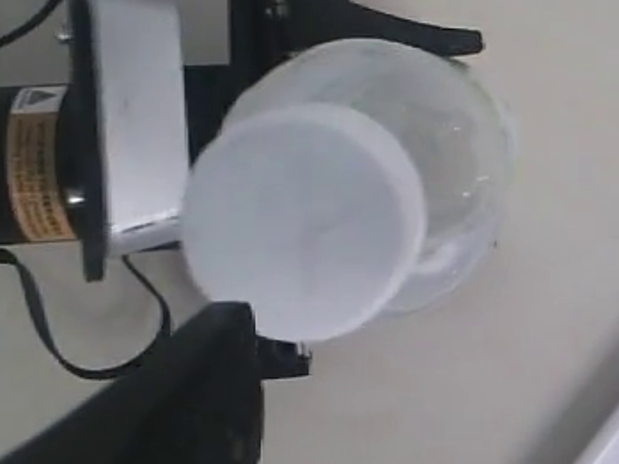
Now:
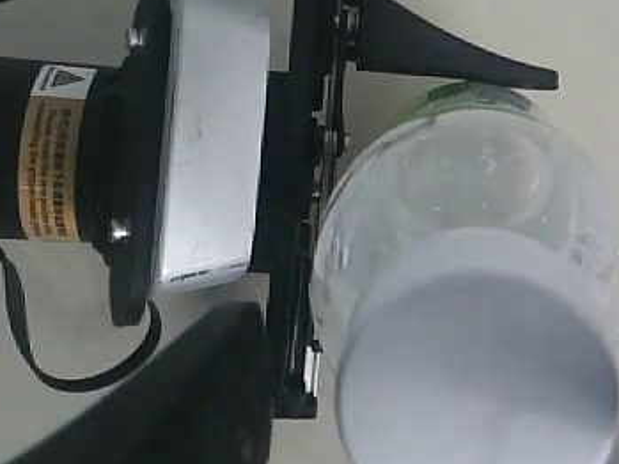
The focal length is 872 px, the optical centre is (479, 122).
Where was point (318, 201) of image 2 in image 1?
hidden
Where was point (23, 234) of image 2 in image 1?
[25, 237]
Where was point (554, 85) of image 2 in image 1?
[479, 46]
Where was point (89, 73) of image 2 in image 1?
[60, 90]
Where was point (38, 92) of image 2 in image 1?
[16, 111]
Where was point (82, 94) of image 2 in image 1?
[54, 108]
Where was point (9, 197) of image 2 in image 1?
[4, 205]
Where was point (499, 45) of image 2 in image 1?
[443, 21]
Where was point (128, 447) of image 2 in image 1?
on the gripper
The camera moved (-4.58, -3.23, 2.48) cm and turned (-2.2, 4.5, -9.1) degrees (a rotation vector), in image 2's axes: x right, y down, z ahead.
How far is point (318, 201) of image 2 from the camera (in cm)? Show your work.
Match in image 1: hidden, so can't triangulate
Depth by eye ≈ 28.2 cm
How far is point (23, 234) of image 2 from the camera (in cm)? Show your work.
Match in image 1: (25, 237)
Lens distortion: small
Corrected for the turn = (25, 237) rotated by (2.2, -4.5, 9.1) degrees = (-75, 126)
Disparity in y = 126 - 234 = -108 px
Pixels from centre = 126 - 122 = 4 px
Depth = (focal length * move down - pixels from centre * move ahead) / disparity = (872 * (-3.23) - 4 * 2.48) / (-108) = (-2816.56 - 9.92) / (-108) = -2826.48 / (-108) = 26.2 cm
